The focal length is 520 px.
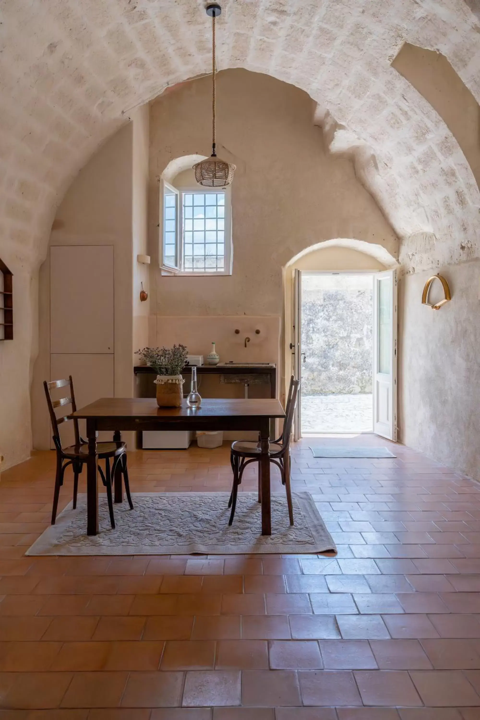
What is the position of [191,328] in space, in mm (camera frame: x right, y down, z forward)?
(-619, -394, 6578)

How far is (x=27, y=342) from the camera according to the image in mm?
5652

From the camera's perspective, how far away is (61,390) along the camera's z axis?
19.6 ft

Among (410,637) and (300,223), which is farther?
(300,223)

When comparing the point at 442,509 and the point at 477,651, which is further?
the point at 442,509

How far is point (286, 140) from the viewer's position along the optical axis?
6.51 meters

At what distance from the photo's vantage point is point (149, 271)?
21.6ft

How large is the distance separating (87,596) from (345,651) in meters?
1.36

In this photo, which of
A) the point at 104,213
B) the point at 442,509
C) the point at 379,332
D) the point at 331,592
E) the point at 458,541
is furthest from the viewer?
the point at 379,332

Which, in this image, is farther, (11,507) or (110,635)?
(11,507)

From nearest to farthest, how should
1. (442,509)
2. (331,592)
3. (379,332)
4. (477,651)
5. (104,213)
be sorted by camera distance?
(477,651) → (331,592) → (442,509) → (104,213) → (379,332)

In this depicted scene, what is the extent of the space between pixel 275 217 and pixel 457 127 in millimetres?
2591

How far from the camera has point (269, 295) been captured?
21.6ft

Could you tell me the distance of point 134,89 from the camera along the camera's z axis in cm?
527

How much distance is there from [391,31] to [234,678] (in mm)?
4476

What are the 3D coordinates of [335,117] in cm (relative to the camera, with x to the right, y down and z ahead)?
(101, -255, 546)

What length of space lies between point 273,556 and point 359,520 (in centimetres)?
88

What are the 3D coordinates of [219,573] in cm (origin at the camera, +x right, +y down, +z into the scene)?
(-12, 123, 299)

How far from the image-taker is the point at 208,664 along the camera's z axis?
85.2 inches

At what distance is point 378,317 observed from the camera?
7.03 meters

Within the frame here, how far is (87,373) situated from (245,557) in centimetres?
341

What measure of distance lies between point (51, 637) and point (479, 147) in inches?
181

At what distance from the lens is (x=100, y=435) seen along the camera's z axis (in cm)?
596
